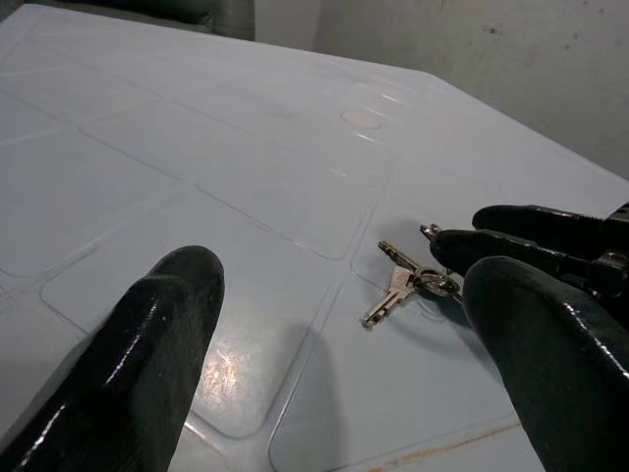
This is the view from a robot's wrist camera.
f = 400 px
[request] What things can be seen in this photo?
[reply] Keys, a white surface, black gripper fingers, a pale wall
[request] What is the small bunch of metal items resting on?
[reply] The bunch of metal items is resting on a white surface with grooved lines.
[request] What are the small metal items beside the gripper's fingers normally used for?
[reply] They are normally used for locking and unlocking locks.
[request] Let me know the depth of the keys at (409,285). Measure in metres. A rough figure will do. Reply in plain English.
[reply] Estimated at 0.22 metres.
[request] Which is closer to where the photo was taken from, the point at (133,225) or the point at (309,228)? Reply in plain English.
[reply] The point at (133,225).
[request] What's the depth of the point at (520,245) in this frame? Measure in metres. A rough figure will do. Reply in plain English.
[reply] Estimated at 0.19 metres.
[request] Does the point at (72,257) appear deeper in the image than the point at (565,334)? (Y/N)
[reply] Y
